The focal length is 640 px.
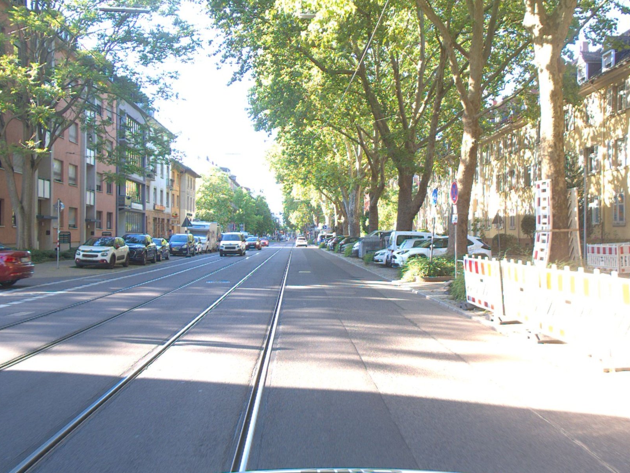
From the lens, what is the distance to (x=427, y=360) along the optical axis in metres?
8.03

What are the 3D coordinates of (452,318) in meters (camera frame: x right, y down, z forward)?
(2.72, 1.54, 12.61)

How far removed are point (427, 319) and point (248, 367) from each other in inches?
217

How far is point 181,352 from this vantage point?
8.32 metres

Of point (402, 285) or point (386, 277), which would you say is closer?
point (402, 285)

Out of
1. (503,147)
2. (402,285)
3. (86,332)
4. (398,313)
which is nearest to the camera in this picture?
(86,332)

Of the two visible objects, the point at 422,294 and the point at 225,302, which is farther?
the point at 422,294

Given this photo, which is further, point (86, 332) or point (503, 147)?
point (503, 147)

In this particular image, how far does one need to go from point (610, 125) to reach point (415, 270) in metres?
20.4

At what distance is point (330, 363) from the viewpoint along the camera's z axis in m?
7.66

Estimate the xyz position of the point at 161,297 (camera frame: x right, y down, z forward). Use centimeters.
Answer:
(-381, 145, 1583)

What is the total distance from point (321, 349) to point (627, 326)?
6.05 m

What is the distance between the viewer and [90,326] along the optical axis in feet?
36.1

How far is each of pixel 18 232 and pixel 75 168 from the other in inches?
421

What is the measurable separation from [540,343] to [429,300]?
6.82 m

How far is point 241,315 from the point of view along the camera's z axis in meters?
12.4

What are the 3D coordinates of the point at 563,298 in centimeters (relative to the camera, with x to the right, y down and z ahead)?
(352, 83, 900)

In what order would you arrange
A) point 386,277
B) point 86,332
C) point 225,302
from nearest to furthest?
point 86,332, point 225,302, point 386,277

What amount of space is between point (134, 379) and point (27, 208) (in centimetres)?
2703

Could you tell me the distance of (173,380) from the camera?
674 cm

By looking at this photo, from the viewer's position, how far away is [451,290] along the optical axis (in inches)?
646

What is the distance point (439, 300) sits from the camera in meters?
15.8

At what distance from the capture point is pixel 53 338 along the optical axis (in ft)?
31.1
